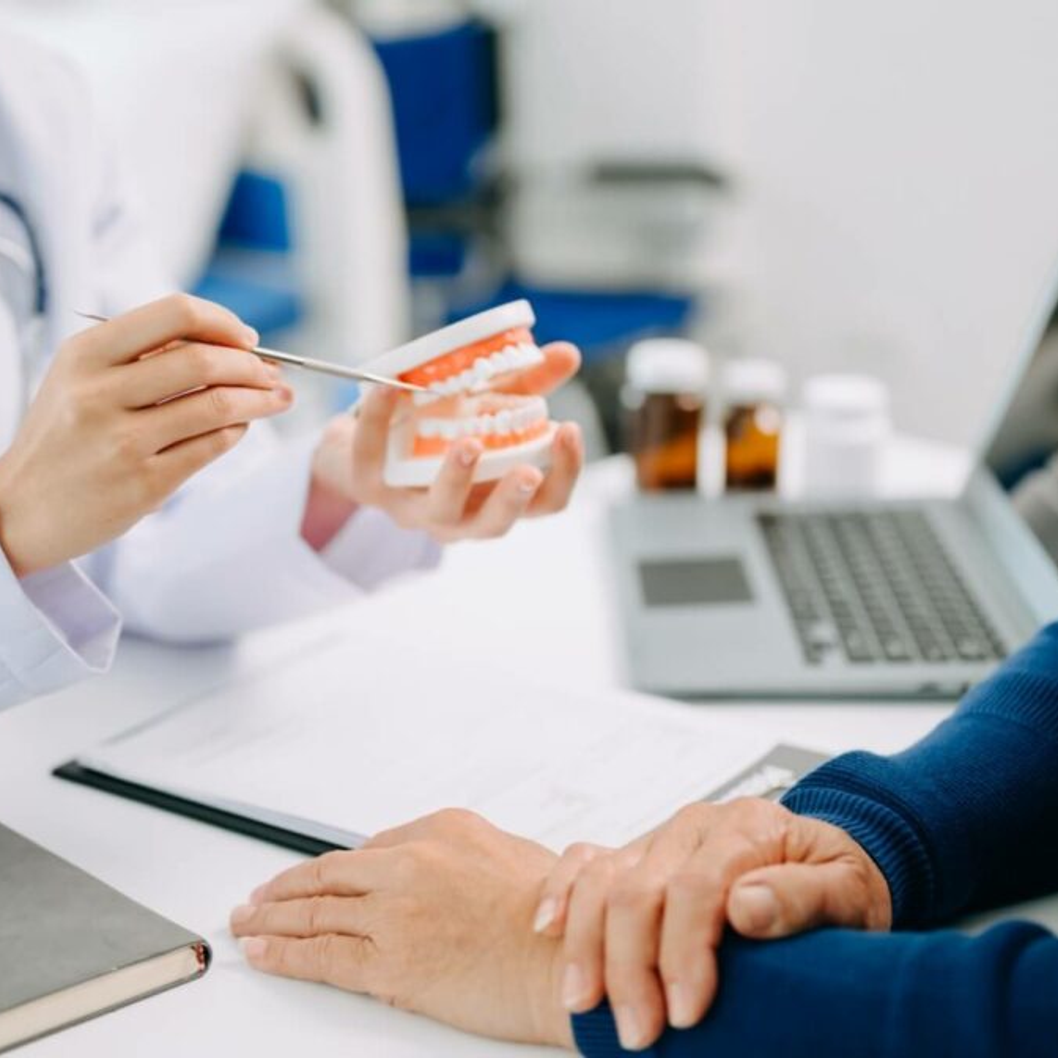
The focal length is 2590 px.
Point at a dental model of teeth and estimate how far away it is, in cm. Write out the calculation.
Pixel: (468, 397)
Edges: (394, 485), (534, 315)
Size in pixels = √((534 - 394)² + (485 - 315)²) = 220 px
Actual size ≈ 9.3 cm
Depth = focal length · actual size / size in pixels = 2590 · 9.3 / 220 = 109.5 cm
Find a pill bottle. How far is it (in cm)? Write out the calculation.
Pixel: (666, 411)
Edges: (665, 490), (668, 339)
Size in pixels = √((668 - 665)² + (490 - 339)²) = 151 px
Actual size ≈ 8.2 cm
Depth = focal length · actual size / size in pixels = 2590 · 8.2 / 151 = 140.6 cm
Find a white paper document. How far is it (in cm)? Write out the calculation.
Pixel: (430, 748)
Edges: (82, 754), (811, 762)
Size in pixels = √((811 - 82)² + (762 - 754)²) = 729 px
Actual size ≈ 30.4 cm
Depth = focal length · actual size / size in pixels = 2590 · 30.4 / 729 = 108.0 cm
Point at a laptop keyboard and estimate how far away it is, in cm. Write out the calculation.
Pixel: (874, 588)
Edges: (758, 523), (1003, 649)
Size in pixels = √((1003 - 758)² + (649 - 523)²) = 276 px
Actual size ≈ 13.2 cm
Depth = focal length · actual size / size in pixels = 2590 · 13.2 / 276 = 123.9 cm
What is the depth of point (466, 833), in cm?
95.6
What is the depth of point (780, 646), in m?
1.190
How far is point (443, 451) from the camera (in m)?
1.090
